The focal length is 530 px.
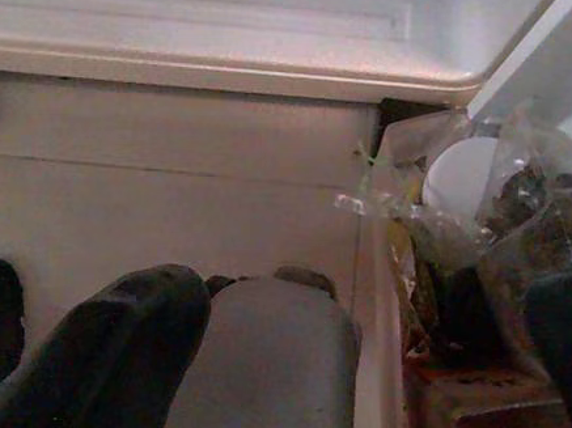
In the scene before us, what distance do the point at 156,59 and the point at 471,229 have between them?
1.164 feet

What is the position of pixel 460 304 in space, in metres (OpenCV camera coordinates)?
(0.096, 0.050, 0.283)

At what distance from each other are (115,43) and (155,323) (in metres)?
0.474

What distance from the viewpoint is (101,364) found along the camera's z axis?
6.7 centimetres

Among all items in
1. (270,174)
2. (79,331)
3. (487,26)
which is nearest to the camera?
(79,331)

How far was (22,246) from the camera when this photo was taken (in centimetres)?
55.9

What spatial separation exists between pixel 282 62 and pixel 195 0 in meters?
0.088

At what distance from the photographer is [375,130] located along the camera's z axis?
516 mm

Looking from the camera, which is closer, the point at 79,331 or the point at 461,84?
the point at 79,331

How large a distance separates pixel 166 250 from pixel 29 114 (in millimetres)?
194

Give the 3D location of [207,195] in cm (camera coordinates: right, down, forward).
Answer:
(-7.8, -1.8, 54.3)

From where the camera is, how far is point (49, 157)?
55.8 cm

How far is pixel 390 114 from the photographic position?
519mm

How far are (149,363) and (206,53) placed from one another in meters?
0.441

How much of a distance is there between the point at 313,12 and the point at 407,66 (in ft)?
0.309

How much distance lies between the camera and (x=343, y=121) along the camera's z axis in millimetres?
517

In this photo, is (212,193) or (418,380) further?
(212,193)

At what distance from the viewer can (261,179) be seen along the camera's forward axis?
1.755 feet

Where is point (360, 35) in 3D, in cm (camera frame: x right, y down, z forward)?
(6.6, -15.5, 46.4)

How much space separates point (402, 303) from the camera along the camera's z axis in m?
0.296

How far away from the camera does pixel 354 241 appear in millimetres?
524

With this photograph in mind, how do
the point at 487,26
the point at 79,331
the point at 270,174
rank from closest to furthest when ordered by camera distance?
the point at 79,331, the point at 487,26, the point at 270,174

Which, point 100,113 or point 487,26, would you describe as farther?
point 100,113
